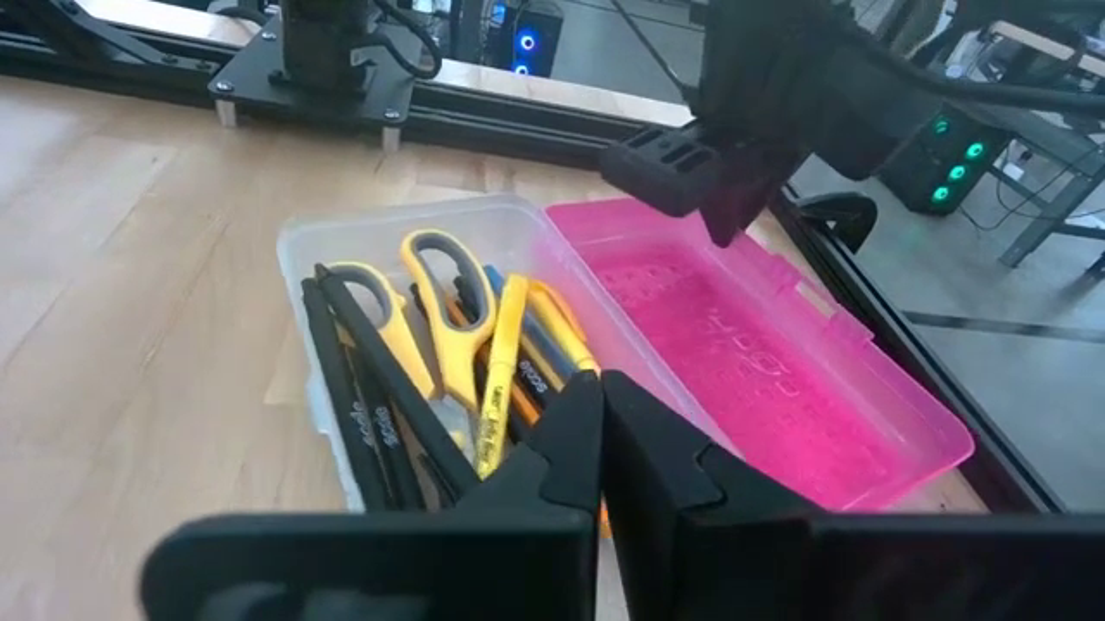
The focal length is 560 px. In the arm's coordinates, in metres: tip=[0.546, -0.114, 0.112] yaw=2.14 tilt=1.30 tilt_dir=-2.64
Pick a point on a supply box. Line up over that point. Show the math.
Supply box: at (517, 328)
Spot straight below the gripper: below the image
Offset right in the image ≈ -0.008 m
Offset up in the image ≈ 0.121 m
Image right, in the arm's axes = (cos(yaw), sin(yaw)) = (cos(2.14), sin(2.14)) = (-0.539, 0.842)
Image up, in the arm's axes = (-sin(yaw), cos(yaw)) = (-0.842, -0.539)
Move = offset right × image right + offset up × image up = -0.008 × (-0.539, 0.842) + 0.121 × (-0.842, -0.539) = (-0.098, -0.072) m
Target = tip + move = (0.546, -0.114) + (-0.098, -0.072) = (0.448, -0.186) m
Distance to move = √((-0.098)² + (-0.072)²) = 0.122 m
Lined up before the move (within 0.02 m)? 0.122 ≥ 0.02, so no
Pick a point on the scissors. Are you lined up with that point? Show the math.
Scissors: at (453, 311)
Spot straight below the gripper: below the image
Offset right in the image ≈ -0.037 m
Offset up in the image ≈ 0.131 m
Image right, in the arm's axes = (cos(yaw), sin(yaw)) = (cos(2.14), sin(2.14)) = (-0.539, 0.842)
Image up, in the arm's axes = (-sin(yaw), cos(yaw)) = (-0.842, -0.539)
Move = offset right × image right + offset up × image up = -0.037 × (-0.539, 0.842) + 0.131 × (-0.842, -0.539) = (-0.090, -0.102) m
Target = tip + move = (0.546, -0.114) + (-0.090, -0.102) = (0.456, -0.216) m
Distance to move = √((-0.090)² + (-0.102)²) = 0.136 m
Lined up (within 0.02 m)? 0.136 ≥ 0.02, so no
